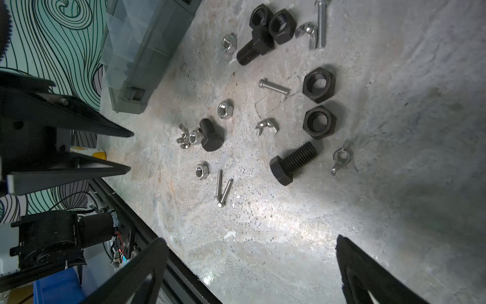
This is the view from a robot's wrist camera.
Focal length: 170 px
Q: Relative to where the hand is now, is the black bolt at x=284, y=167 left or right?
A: right
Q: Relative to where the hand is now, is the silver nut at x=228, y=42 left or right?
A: left
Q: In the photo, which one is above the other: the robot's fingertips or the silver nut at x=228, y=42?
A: the silver nut at x=228, y=42
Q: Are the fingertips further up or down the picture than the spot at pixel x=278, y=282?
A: up
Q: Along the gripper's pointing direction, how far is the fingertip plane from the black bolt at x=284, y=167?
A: about 6.8 cm
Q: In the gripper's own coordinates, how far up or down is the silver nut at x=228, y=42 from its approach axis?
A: 10.5 cm up
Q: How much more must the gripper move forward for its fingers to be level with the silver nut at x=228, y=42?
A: about 18.9 cm
